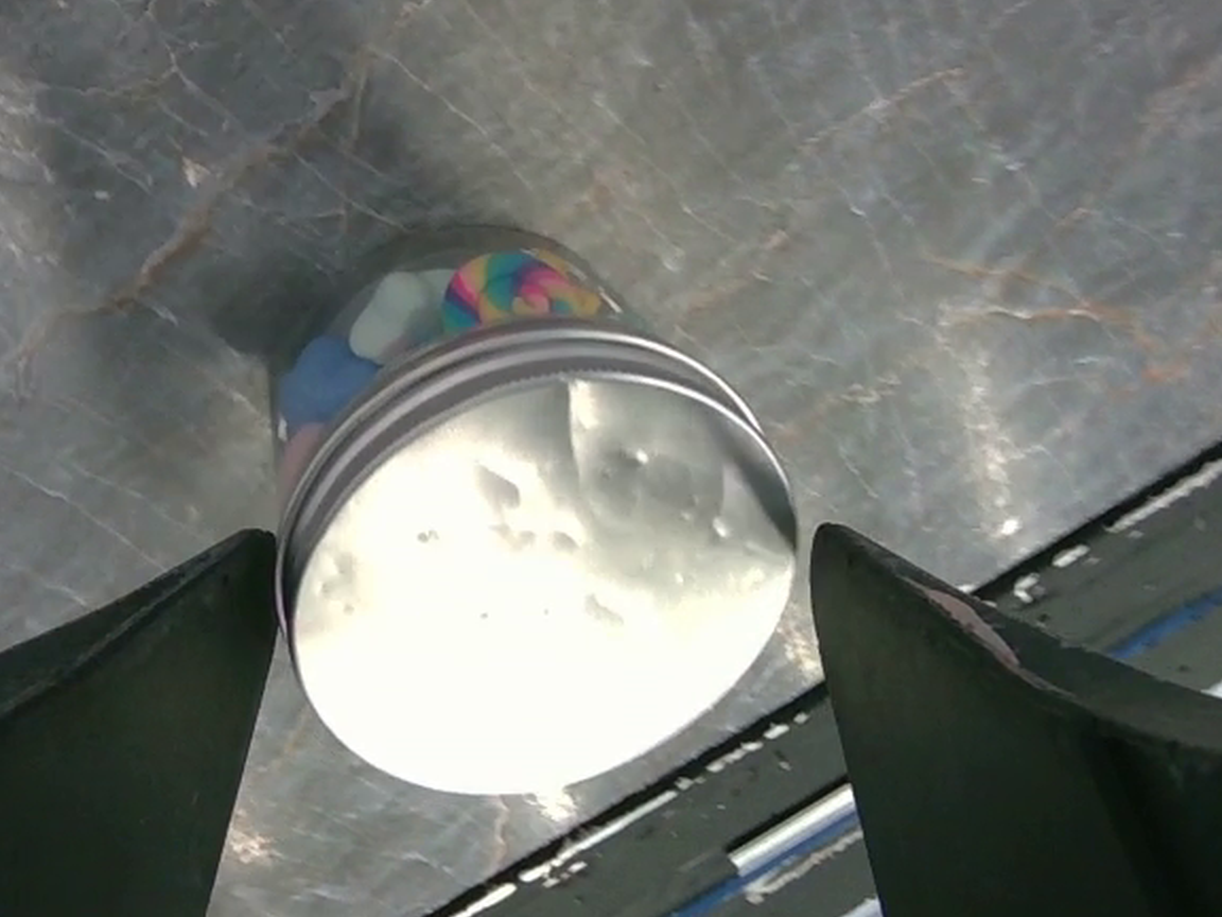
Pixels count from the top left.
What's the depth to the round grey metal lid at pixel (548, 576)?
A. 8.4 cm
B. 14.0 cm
B.
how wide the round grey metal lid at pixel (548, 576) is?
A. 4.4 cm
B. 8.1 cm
B.
